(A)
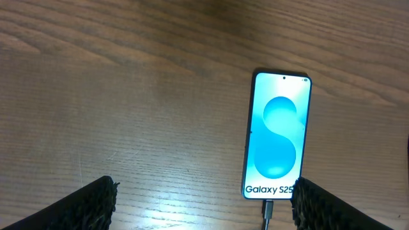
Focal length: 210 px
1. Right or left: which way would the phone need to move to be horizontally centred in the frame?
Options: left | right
left
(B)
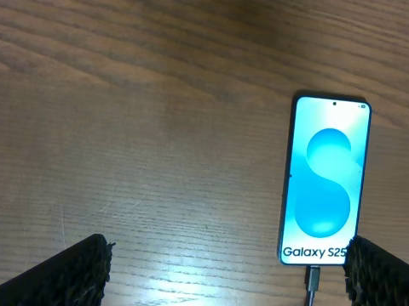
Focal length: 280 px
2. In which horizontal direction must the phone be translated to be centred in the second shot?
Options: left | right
left
